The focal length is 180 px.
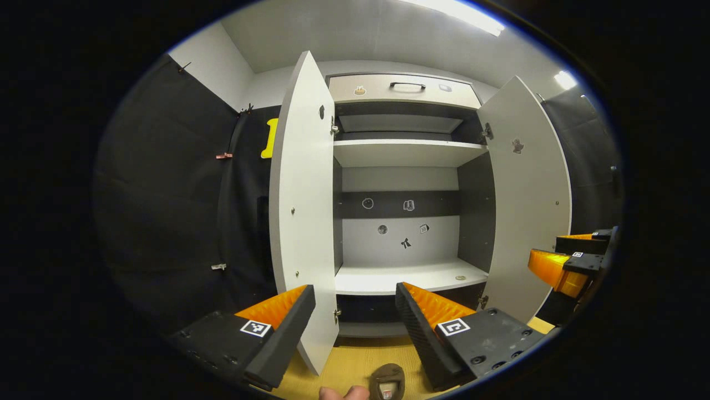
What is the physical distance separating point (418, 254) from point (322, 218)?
50.0cm

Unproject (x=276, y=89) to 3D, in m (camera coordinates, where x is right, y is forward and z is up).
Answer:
(-0.599, 1.004, 0.975)

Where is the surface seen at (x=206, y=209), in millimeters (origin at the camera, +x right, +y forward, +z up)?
(-770, 680, -43)

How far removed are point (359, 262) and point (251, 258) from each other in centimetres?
62.9

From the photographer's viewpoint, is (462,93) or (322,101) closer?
(322,101)

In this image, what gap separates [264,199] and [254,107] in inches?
31.61

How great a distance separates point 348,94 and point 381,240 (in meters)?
0.61

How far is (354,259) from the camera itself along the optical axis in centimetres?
68.5

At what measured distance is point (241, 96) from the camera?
38.08 inches

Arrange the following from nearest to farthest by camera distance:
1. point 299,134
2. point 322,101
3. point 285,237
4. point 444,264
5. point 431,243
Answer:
point 285,237
point 299,134
point 322,101
point 444,264
point 431,243

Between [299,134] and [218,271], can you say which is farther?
[218,271]

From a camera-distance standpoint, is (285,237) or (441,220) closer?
(285,237)

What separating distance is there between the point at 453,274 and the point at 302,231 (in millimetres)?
496

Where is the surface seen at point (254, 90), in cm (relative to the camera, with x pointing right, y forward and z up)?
(-82.8, 100.5, 104.4)

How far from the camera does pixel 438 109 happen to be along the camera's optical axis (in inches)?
17.98

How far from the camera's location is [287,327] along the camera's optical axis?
2.98 inches

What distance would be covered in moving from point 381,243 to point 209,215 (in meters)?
0.88

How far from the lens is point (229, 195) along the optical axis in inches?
32.68

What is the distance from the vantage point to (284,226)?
0.20m

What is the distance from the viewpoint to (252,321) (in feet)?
0.22

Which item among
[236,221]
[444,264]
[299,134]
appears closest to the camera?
[299,134]

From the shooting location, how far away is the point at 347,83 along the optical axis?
0.46 metres

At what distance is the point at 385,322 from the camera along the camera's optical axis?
457mm
